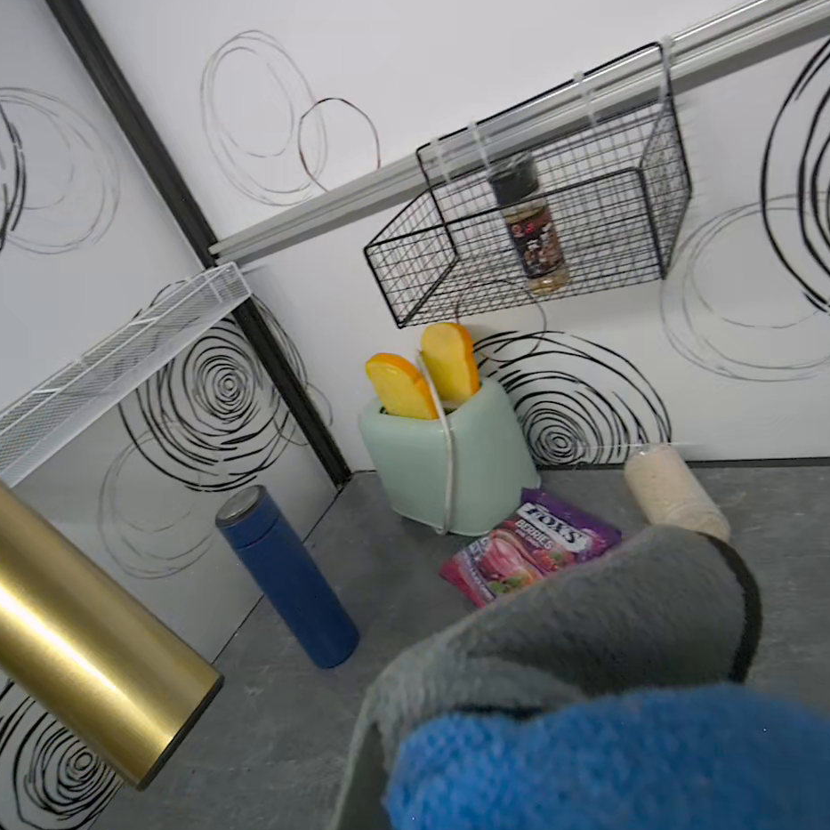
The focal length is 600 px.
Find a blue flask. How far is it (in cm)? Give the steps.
Position in the image: (265, 543)
Edge pixels: (233, 496), (345, 658)
Span in pixels = √((345 − 233)² + (658 − 496)²) = 197 px
Physical span ≈ 22.7 cm
Distance = focal length × physical span / span in pixels = 600 × 22.7 / 197 = 69.1 cm
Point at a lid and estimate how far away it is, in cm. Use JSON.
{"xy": [514, 180], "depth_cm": 48.7}
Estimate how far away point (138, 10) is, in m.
0.76
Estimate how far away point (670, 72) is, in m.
0.51
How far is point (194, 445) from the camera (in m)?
0.90
